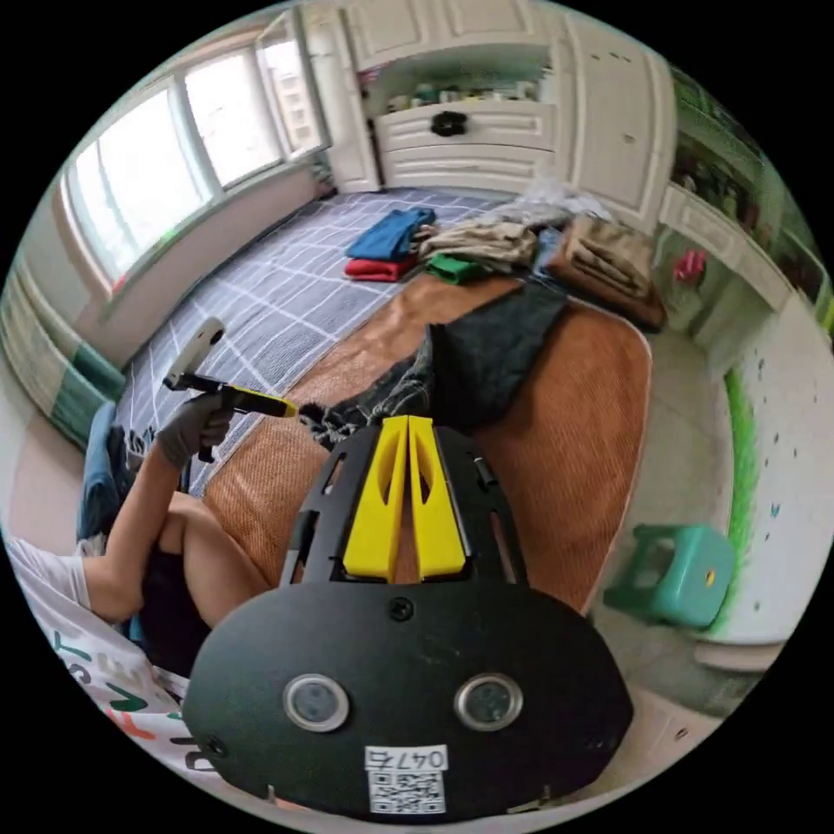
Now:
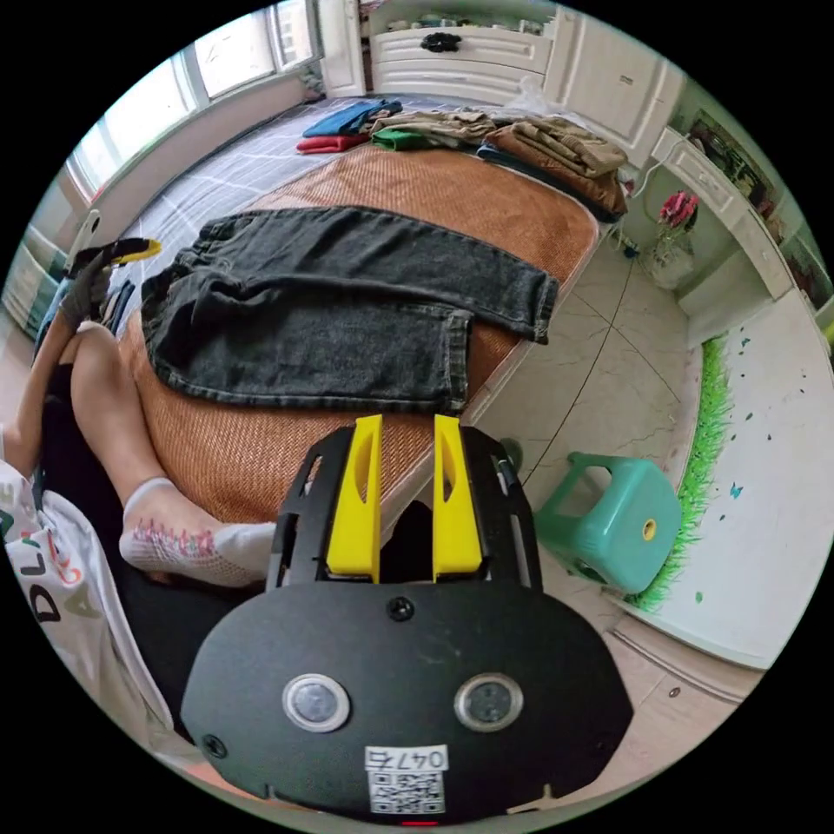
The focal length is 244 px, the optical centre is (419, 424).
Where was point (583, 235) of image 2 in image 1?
[641, 365]
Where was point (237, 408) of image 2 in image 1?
hidden
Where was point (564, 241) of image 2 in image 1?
[631, 383]
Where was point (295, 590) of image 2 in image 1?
on the gripper
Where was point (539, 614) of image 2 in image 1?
on the gripper
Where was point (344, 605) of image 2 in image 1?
on the gripper
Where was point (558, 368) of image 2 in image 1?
hidden
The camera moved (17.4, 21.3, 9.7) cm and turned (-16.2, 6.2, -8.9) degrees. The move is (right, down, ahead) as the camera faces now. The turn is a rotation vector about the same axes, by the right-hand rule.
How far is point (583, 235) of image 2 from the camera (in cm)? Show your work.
Match in image 1: (641, 365)
Lens distortion: too large to triangulate
Estimated depth: about 36.2 cm
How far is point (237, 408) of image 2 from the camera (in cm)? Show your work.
Match in image 1: hidden, so can't triangulate
Estimated depth: about 24.7 cm
